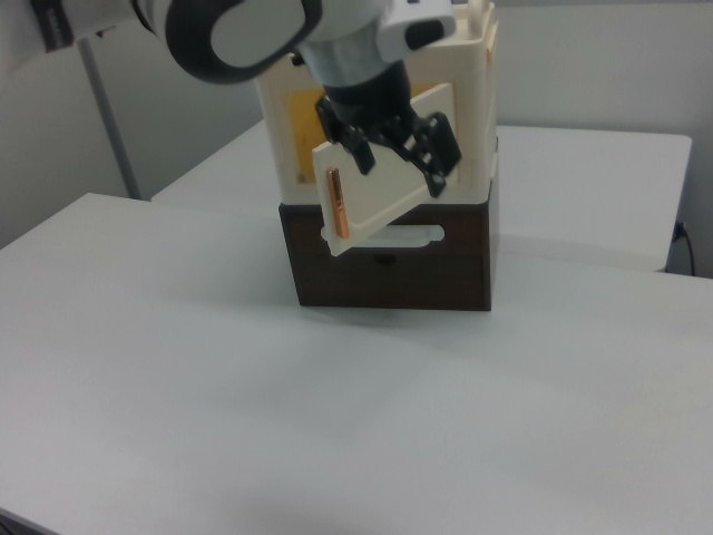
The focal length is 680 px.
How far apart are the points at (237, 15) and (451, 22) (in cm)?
18.4
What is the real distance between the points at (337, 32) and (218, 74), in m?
0.100
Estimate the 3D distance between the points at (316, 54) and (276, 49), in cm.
6.5
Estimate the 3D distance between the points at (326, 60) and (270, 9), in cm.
9.1
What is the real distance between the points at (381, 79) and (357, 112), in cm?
3.8
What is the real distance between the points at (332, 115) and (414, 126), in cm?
10.0
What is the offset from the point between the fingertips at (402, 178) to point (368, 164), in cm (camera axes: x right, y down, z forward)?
-3.7, -1.8, 1.6
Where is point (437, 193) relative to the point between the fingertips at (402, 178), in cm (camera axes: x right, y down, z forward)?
3.3, 1.9, -3.2
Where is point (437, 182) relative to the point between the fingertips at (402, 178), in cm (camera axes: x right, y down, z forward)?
3.1, 1.0, -4.9
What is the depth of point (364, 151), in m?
0.725
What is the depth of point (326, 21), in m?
0.515
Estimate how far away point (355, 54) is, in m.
0.540
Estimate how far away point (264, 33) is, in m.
0.475
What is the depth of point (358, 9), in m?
0.516
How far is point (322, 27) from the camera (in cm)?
52.0
